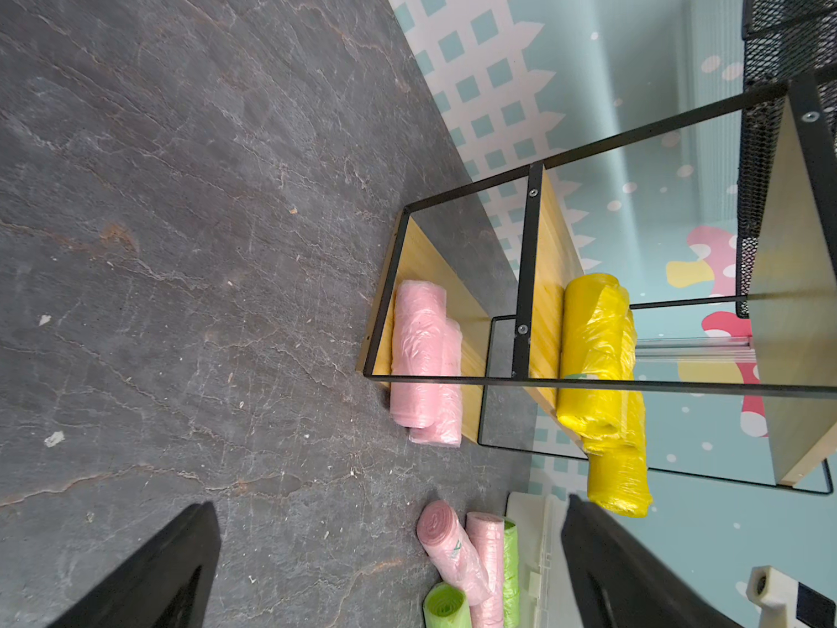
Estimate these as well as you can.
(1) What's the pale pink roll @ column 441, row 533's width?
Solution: 0.052 m
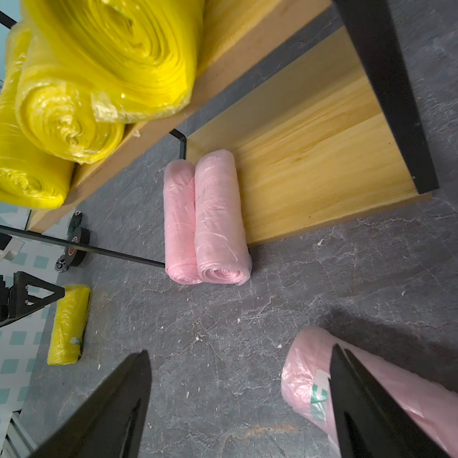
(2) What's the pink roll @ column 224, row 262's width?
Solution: 0.046 m
